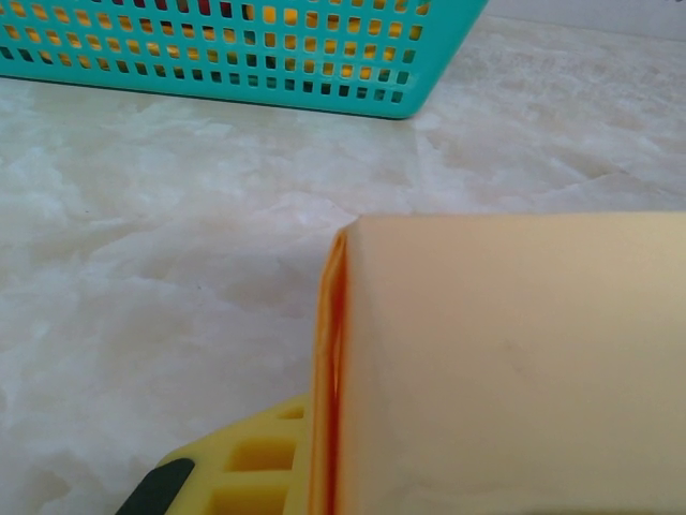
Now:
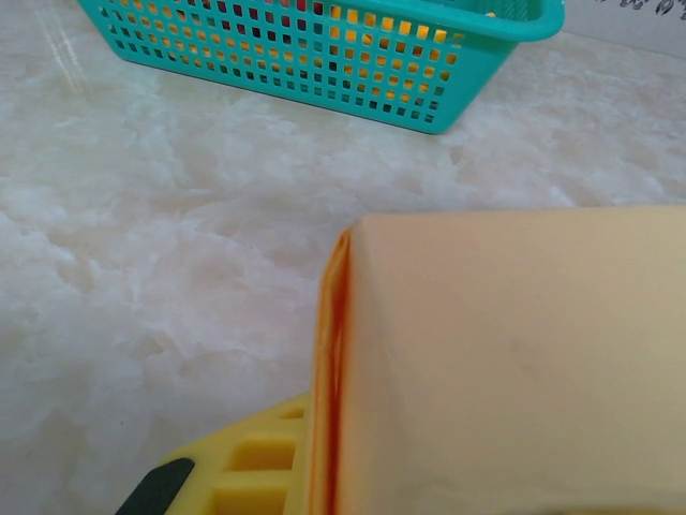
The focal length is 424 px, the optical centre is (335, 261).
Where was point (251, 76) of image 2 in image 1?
[161, 74]
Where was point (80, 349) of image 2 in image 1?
out of view
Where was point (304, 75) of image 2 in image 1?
[234, 59]
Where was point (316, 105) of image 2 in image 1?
[251, 102]
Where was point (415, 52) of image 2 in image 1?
[376, 3]
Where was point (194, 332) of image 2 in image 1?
[124, 440]
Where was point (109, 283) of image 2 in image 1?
out of view
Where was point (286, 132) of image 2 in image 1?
[220, 136]
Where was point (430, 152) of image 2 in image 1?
[404, 139]
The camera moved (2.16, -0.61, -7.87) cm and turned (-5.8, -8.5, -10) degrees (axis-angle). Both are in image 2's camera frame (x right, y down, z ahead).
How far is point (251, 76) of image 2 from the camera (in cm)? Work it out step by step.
In image 1: (161, 74)
Lens distortion: small
Without the rotation = (161, 74) rotated by (5.8, 8.5, 10) degrees = (262, 7)
Parallax in y = 7 - 76 = -69 px
Pixels from centre = 7 - 261 = -254 px
Depth = (focal length * move down - pixels from centre * move ahead) / parallax = (424 * (-0.61) - (-254) * (-7.87)) / (-69) = (-258.64 - 1998.98) / (-69) = -2257.62 / (-69) = 32.7 cm
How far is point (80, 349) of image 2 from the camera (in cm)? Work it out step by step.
In image 1: out of view, so can't triangulate
Estimated depth: about 21.1 cm
